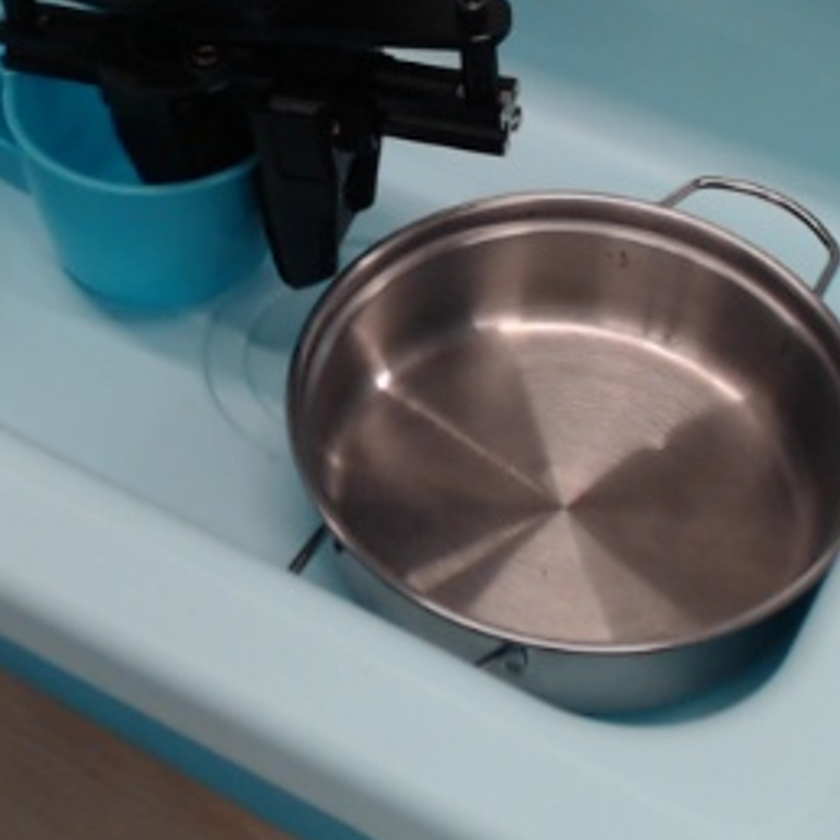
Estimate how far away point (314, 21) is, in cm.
33.4
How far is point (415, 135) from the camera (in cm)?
34.9
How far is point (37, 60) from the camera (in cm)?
37.5
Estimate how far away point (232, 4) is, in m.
0.334
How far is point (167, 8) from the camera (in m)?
0.341
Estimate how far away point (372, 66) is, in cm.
35.1
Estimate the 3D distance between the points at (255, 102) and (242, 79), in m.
0.005
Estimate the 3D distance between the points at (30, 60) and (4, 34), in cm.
0.7
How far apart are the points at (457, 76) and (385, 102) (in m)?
0.015
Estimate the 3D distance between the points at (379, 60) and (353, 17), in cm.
2.0
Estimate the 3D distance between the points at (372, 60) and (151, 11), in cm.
4.1
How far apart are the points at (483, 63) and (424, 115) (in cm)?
1.5
